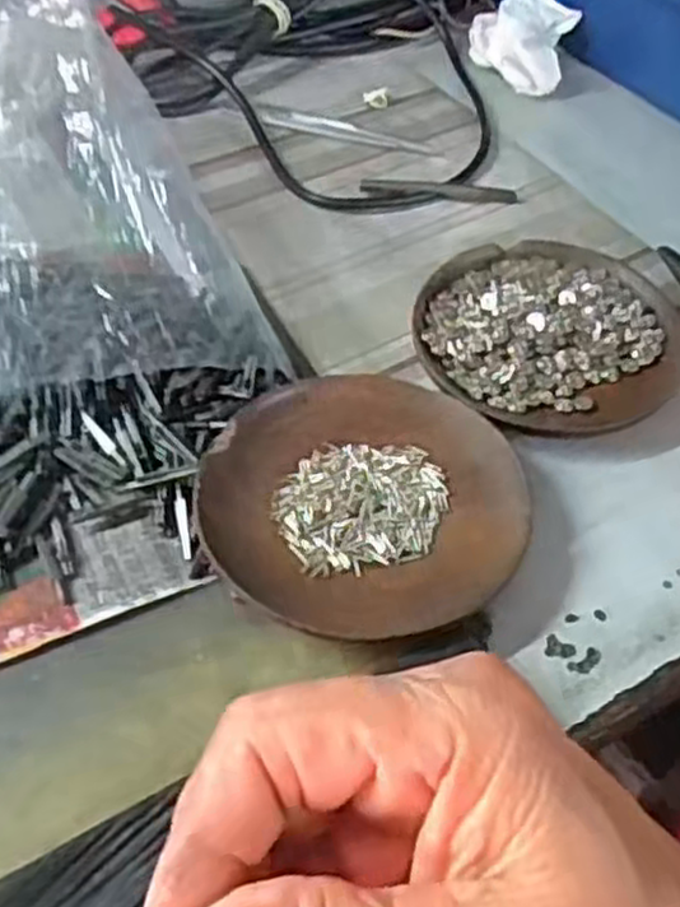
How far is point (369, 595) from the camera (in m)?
0.33
